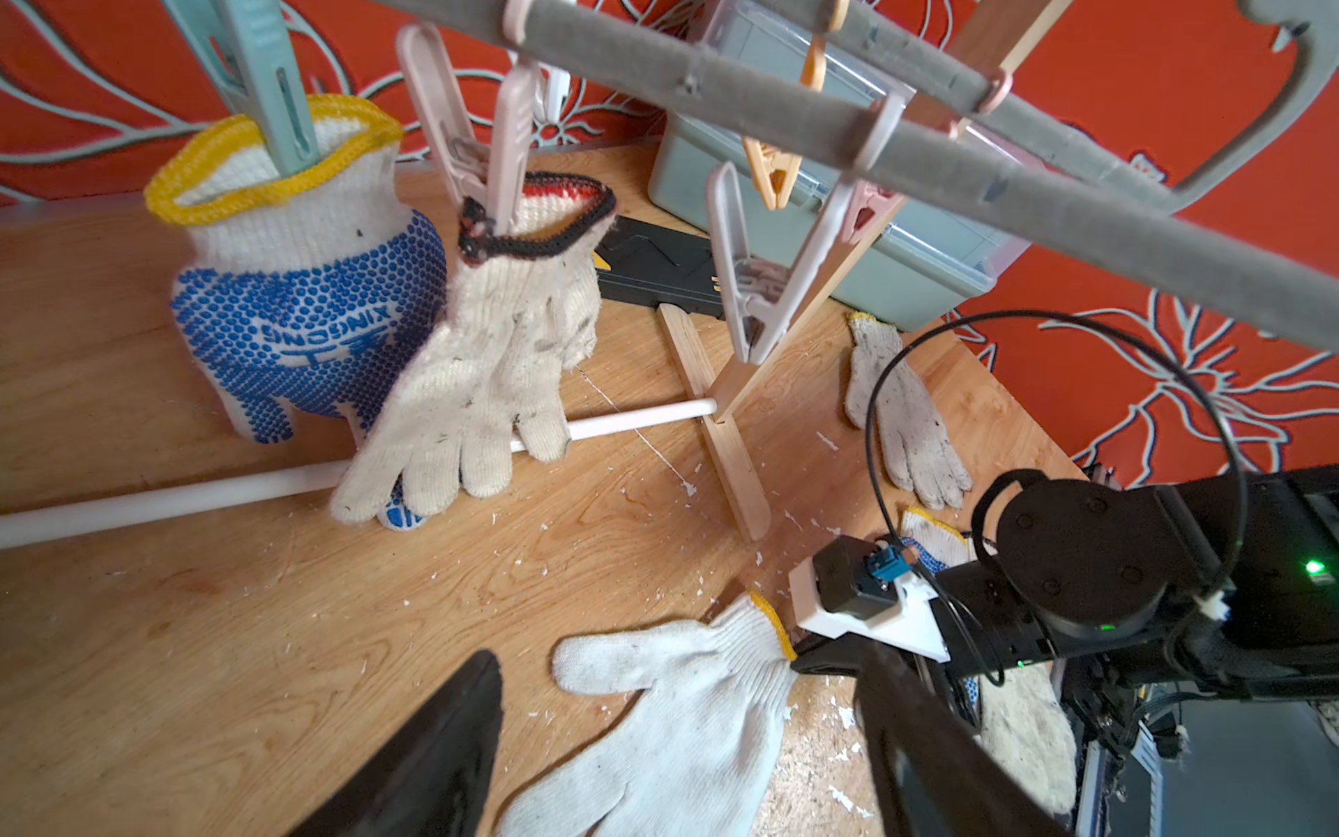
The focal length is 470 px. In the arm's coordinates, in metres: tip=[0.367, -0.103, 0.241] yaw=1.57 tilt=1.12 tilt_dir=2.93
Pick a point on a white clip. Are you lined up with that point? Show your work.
White clip: at (764, 291)
Spot straight below the gripper: (526, 724)
Offset right in the image ≈ 0.017 m
Offset up in the image ≈ 0.087 m
Image right, in the arm's axes = (cos(yaw), sin(yaw)) = (cos(1.57), sin(1.57)) = (0.001, 1.000)
Image up, in the arm's axes = (-sin(yaw), cos(yaw)) = (-1.000, 0.001)
Move = offset right · image right + offset up · image up = 0.017 · (0.001, 1.000) + 0.087 · (-1.000, 0.001) = (-0.087, 0.017) m
Goal = tip + move = (0.367, -0.103) + (-0.087, 0.017) = (0.280, -0.086) m
Length of the move = √((-0.087)² + 0.017²) = 0.089 m
Lined up (within 0.02 m)? 0.089 ≥ 0.02, so no
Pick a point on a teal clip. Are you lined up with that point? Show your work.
Teal clip: at (234, 33)
Spot straight below the gripper: (526, 724)
Offset right in the image ≈ -0.130 m
Offset up in the image ≈ 0.135 m
Image right, in the arm's axes = (cos(yaw), sin(yaw)) = (cos(1.57), sin(1.57)) = (0.001, 1.000)
Image up, in the arm's axes = (-sin(yaw), cos(yaw)) = (-1.000, 0.001)
Move = offset right · image right + offset up · image up = -0.130 · (0.001, 1.000) + 0.135 · (-1.000, 0.001) = (-0.135, -0.130) m
Goal = tip + move = (0.367, -0.103) + (-0.135, -0.130) = (0.232, -0.233) m
Length of the move = √((-0.135)² + (-0.130)²) = 0.187 m
Lined up (within 0.02 m)? 0.187 ≥ 0.02, so no
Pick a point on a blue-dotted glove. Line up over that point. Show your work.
Blue-dotted glove: at (309, 294)
Spot straight below the gripper: (526, 724)
Offset right in the image ≈ -0.130 m
Offset up in the image ≈ 0.134 m
Image right, in the arm's axes = (cos(yaw), sin(yaw)) = (cos(1.57), sin(1.57)) = (0.001, 1.000)
Image up, in the arm's axes = (-sin(yaw), cos(yaw)) = (-1.000, 0.001)
Move = offset right · image right + offset up · image up = -0.130 · (0.001, 1.000) + 0.134 · (-1.000, 0.001) = (-0.134, -0.130) m
Goal = tip + move = (0.367, -0.103) + (-0.134, -0.130) = (0.233, -0.233) m
Length of the move = √((-0.134)² + (-0.130)²) = 0.187 m
Lined up before moving (within 0.02 m)? 0.187 ≥ 0.02, so no
